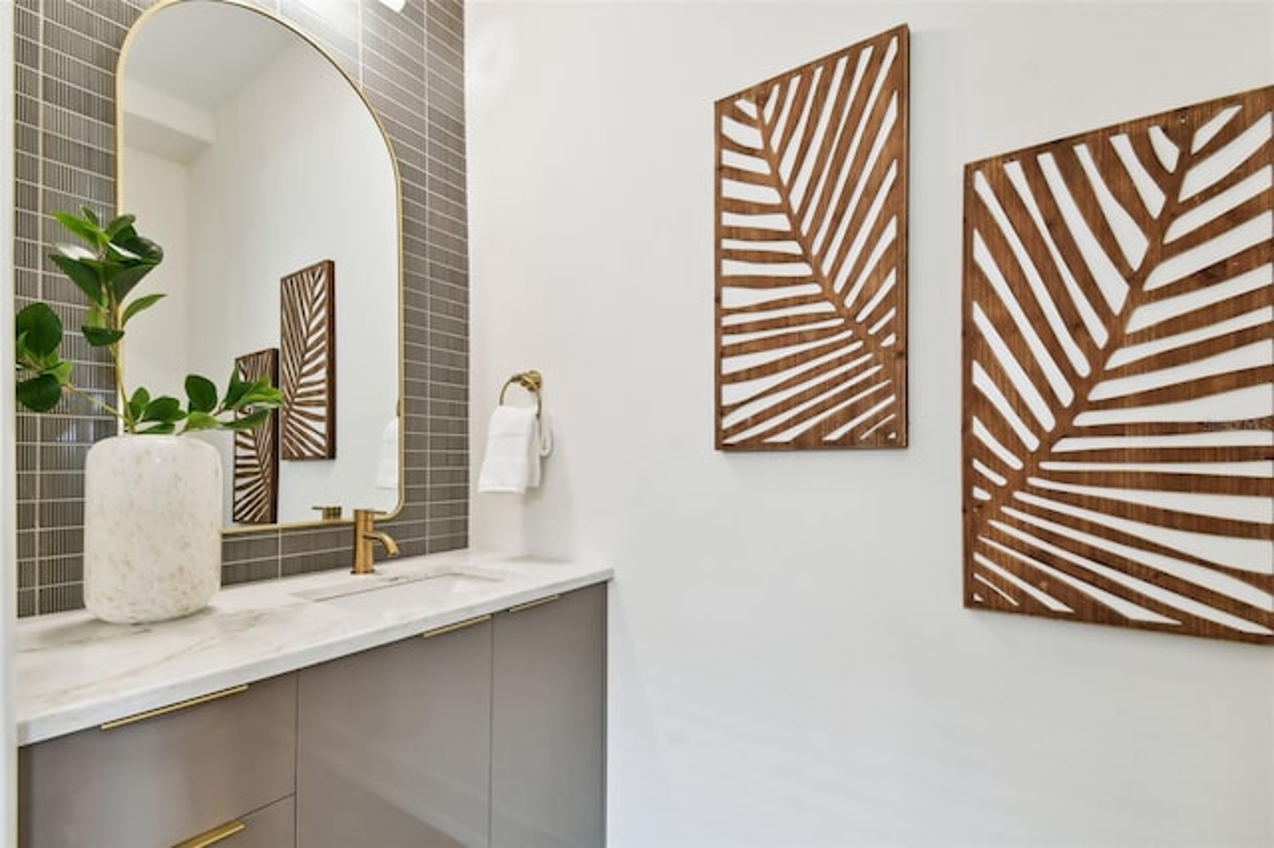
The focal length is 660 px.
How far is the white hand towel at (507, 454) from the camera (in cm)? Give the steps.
Endpoints: (520, 405), (508, 493)
True size ≈ 24.2 cm
Size in the image = √((520 − 508)² + (493 − 405)²) = 89 px
Depth = focal length × true size / size in the image = 660 × 24.2 / 89 = 179.5 cm
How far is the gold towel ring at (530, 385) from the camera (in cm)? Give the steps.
Endpoints: (497, 399), (542, 399)
True size ≈ 12.8 cm
Size in the image = 542 − 497 = 45 px
Depth = focal length × true size / size in the image = 660 × 12.8 / 45 = 187.7 cm
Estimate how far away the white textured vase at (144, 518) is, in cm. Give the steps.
Endpoints: (148, 434), (148, 624)
True size ≈ 32.3 cm
Size in the image = 624 − 434 = 190 px
Depth = focal length × true size / size in the image = 660 × 32.3 / 190 = 112.2 cm
